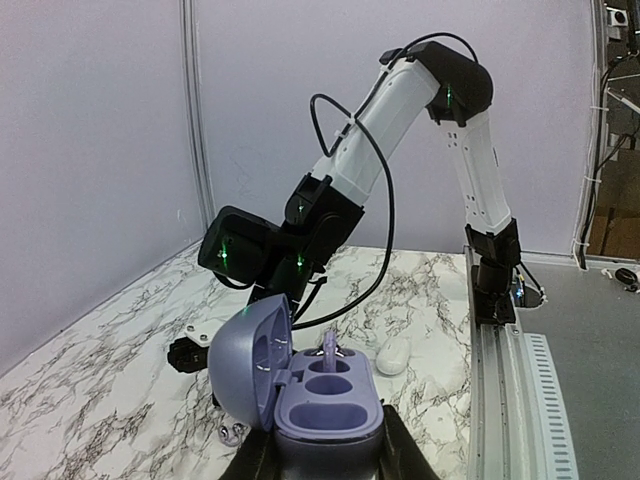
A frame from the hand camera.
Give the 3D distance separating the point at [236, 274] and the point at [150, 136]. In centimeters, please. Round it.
62
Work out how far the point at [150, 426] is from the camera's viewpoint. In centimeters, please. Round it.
33
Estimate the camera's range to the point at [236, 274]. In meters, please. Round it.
0.34
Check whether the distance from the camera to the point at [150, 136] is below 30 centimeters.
No.
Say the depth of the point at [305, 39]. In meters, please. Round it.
0.71
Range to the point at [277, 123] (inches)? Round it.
32
